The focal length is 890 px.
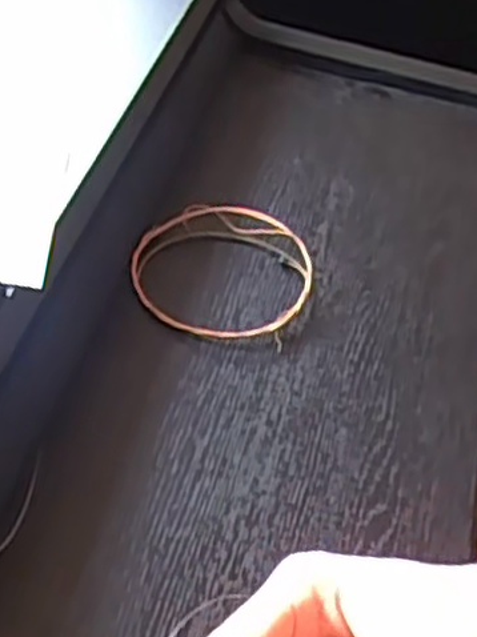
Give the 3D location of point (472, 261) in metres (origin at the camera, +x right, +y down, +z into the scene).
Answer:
(0.132, -0.031, 0.503)

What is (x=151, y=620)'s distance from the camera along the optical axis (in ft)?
1.106

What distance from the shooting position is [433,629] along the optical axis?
27.2 cm

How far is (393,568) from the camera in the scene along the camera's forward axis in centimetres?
29.1

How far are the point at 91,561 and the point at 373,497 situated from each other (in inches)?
4.94

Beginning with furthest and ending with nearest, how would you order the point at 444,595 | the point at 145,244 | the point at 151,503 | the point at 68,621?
the point at 145,244 > the point at 151,503 > the point at 68,621 > the point at 444,595

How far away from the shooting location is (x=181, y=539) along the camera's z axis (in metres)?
0.362

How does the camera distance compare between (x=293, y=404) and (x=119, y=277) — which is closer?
(x=293, y=404)

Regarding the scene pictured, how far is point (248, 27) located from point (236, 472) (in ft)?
1.208

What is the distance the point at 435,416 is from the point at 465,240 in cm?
13.7

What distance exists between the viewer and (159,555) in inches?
14.04

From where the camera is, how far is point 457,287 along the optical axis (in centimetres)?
48.7

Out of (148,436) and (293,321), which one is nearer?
(148,436)

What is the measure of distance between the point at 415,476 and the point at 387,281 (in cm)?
12.8

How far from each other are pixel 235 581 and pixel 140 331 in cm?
15.2

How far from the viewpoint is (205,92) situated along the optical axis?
0.579 metres

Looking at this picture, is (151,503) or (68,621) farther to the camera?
(151,503)

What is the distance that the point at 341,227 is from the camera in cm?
52.2

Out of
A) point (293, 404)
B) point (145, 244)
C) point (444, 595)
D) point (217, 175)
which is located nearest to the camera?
point (444, 595)

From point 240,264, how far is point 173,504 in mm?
161

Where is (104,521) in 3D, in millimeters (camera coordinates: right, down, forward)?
(-56, 85, 365)

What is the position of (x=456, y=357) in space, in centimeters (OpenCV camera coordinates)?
(11.1, 2.0, 45.0)

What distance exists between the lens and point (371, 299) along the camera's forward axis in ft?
1.561
